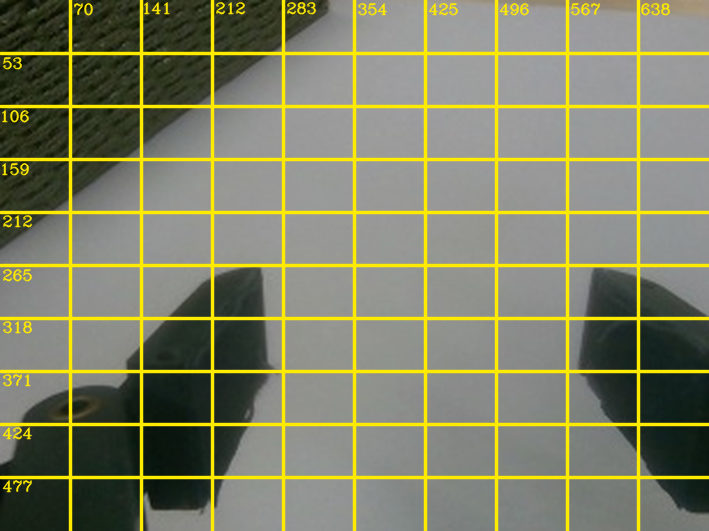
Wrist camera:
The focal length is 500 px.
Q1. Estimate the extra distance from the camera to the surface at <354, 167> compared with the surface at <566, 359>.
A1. About 4.4in

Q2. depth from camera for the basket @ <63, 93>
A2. About 13.1in

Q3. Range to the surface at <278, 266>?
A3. About 10.3in

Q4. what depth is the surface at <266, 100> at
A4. About 15.2in

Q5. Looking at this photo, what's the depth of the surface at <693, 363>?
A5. About 2.6in

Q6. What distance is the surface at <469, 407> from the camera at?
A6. About 7.4in

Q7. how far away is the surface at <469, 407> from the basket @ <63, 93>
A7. About 12.6in

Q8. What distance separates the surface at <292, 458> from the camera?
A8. About 7.5in

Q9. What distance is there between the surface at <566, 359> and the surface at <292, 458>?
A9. About 4.4in

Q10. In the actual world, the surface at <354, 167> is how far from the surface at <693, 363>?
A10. About 10.0in

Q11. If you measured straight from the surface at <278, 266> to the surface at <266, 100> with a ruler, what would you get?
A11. About 7.1in

